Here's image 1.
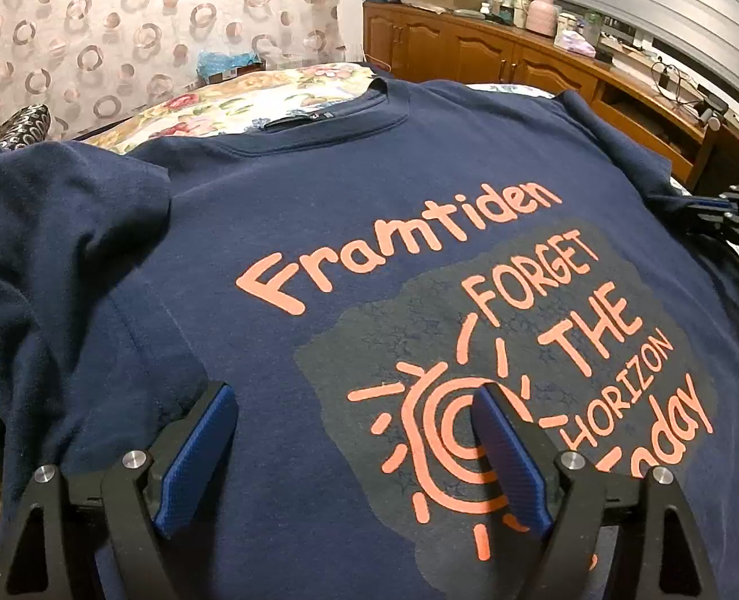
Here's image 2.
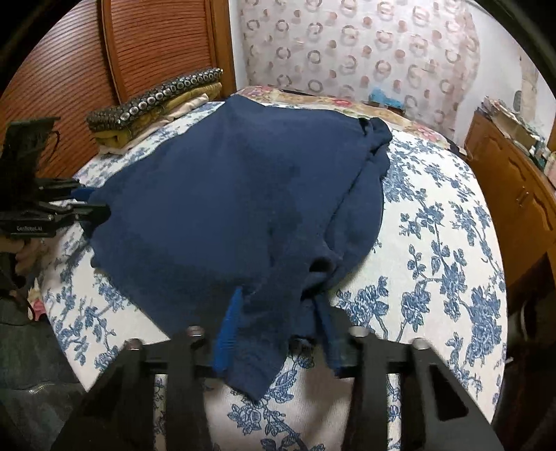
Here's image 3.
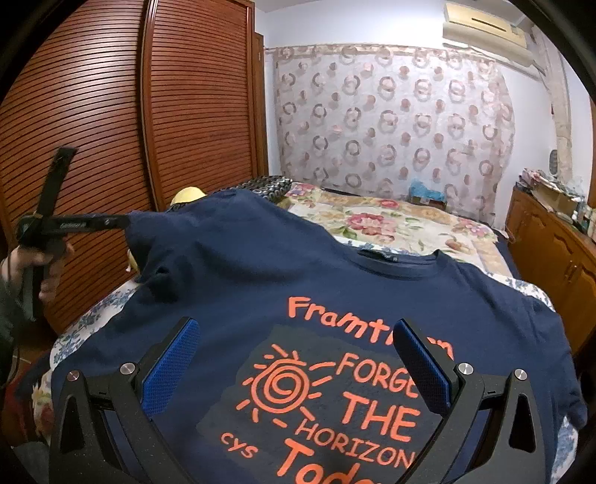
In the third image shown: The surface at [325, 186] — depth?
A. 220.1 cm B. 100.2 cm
A
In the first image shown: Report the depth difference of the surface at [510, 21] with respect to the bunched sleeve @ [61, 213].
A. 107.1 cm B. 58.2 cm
A
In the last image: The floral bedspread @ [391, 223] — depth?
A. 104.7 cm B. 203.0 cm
A
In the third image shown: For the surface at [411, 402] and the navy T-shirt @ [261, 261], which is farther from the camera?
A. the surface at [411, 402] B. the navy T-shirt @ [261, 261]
B
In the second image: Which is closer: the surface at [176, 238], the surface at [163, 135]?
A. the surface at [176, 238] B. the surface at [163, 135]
A
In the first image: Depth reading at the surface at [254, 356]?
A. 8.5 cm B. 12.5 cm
B
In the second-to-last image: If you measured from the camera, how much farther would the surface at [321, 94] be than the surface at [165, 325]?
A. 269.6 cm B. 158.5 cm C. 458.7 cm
B
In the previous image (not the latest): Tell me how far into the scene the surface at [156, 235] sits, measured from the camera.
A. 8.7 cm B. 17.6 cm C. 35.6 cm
B
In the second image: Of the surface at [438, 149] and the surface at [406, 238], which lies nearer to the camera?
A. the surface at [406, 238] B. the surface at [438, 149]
A
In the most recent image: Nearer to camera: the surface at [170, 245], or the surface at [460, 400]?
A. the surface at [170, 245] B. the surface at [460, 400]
B
